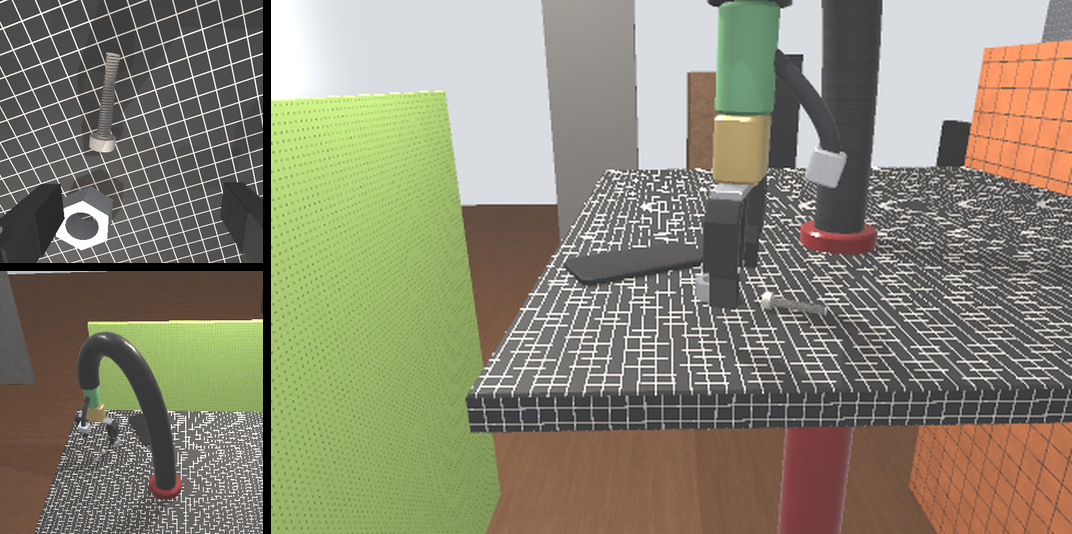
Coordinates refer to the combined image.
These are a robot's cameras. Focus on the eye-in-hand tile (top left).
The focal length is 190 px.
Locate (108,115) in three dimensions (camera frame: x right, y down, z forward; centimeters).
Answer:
(-1.3, -0.9, 10.9)

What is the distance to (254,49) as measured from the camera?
10.2 cm

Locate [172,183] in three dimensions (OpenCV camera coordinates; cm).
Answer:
(2.8, 3.6, 12.8)

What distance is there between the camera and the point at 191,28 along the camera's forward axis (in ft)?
0.34

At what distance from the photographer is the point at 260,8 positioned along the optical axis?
0.10 m

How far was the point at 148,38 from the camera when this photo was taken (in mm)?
106

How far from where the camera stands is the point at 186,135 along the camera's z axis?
0.12 metres

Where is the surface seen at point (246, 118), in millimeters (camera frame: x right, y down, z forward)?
(72, -8, 113)

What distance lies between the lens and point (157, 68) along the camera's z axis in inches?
4.30

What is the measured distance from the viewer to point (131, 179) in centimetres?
12.9

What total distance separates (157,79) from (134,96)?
0.055ft

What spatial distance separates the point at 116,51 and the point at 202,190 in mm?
106

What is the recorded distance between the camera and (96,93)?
11.6 cm

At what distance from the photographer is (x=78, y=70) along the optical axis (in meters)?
0.11

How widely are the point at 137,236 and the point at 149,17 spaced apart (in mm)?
146

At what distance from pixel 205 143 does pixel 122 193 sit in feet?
0.22

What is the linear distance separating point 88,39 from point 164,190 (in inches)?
4.17
